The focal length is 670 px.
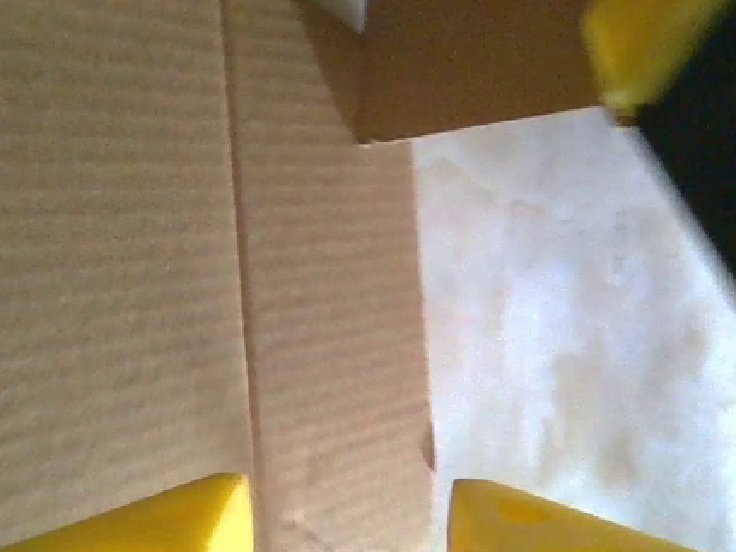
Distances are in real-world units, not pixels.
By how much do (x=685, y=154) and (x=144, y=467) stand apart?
3.78 inches

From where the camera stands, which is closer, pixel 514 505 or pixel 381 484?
pixel 514 505

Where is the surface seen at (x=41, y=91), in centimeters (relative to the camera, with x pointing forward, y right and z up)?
(10.3, -5.1, 2.9)

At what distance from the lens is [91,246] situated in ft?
0.355

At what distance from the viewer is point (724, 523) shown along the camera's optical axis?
0.946ft

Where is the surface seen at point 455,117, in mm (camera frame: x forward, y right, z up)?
(133, 17, 31)

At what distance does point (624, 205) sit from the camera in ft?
0.738

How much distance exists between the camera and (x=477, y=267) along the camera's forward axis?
175 mm

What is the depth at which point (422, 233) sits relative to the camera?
161 millimetres

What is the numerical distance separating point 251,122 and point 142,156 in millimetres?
24

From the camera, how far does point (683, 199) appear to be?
0.239 feet

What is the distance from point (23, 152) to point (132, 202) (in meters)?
0.019

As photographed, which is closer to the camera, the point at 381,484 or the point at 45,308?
the point at 45,308

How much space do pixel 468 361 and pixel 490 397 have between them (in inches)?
0.55

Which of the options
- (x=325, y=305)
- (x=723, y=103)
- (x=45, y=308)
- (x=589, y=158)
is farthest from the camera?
(x=589, y=158)

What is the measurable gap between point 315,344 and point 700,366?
0.633 feet

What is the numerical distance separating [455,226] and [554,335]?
54mm

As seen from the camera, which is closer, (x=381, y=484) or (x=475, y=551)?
(x=475, y=551)

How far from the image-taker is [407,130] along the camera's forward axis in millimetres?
140

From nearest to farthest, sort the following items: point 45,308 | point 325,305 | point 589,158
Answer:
point 45,308
point 325,305
point 589,158

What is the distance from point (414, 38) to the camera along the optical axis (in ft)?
0.452

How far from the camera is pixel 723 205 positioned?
0.230 ft

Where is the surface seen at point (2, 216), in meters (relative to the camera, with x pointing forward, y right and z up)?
(0.099, -0.055, 0.009)
